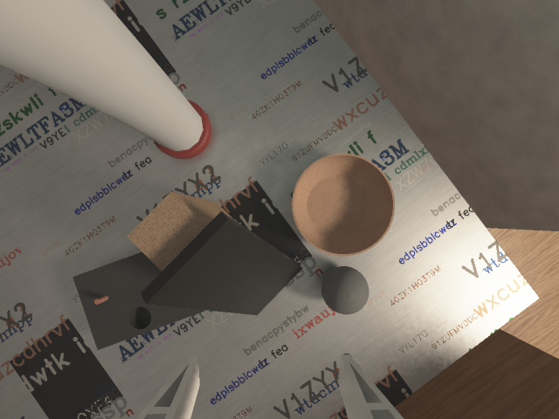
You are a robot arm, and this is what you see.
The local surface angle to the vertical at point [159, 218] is 90°.
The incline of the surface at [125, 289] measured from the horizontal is 0°.
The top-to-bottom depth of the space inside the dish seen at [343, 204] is 4 cm.
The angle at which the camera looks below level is 88°.
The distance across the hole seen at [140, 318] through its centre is 3 cm.
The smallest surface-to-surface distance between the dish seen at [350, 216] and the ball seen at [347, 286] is 2 cm.
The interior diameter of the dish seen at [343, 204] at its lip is 14 cm.
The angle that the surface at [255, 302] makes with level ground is 61°.
